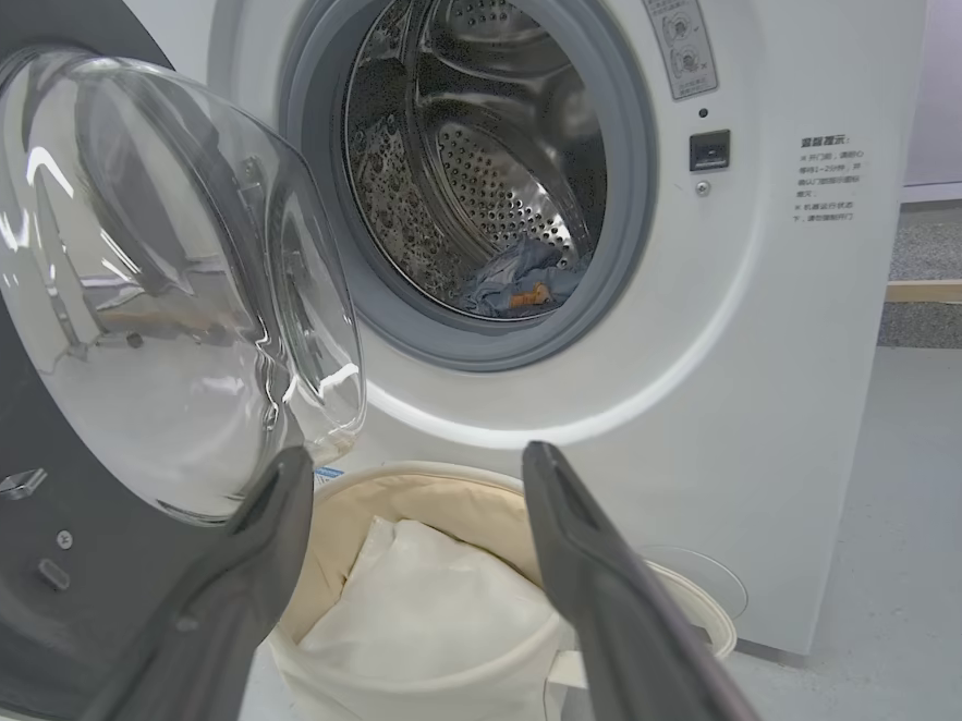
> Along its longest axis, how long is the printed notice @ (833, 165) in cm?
Roughly 4.8 centimeters at its longest.
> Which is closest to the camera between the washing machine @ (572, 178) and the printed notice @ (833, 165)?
Closer: the printed notice
